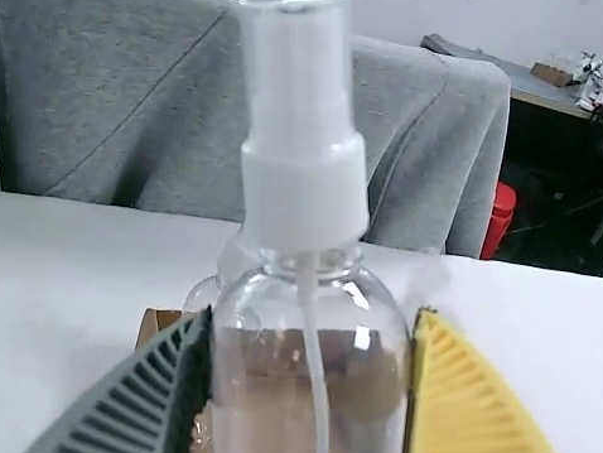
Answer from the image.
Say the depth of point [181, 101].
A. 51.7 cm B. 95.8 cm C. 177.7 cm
A

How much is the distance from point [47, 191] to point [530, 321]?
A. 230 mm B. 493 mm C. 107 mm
B

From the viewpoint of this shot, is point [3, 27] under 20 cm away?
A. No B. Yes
A

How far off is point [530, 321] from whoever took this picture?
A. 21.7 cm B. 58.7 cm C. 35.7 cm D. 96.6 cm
B

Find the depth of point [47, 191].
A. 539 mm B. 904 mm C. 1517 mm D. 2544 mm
A

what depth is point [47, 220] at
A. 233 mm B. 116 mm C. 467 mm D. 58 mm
C

